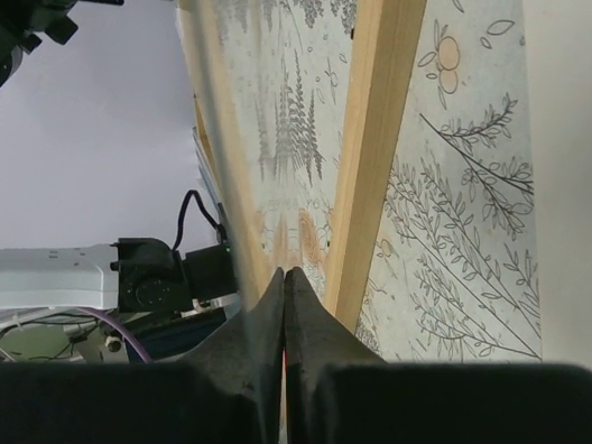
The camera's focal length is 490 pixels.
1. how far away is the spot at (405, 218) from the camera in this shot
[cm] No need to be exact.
Roughly 19 centimeters from the viewpoint.
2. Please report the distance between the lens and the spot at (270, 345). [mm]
Approximately 85 millimeters.
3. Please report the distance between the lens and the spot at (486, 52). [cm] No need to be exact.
That's 13 centimeters.
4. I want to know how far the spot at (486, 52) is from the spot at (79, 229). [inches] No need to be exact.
Estimated: 32 inches.
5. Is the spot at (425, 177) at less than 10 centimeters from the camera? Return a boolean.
False
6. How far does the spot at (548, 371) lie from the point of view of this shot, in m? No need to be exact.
0.03 meters from the camera.
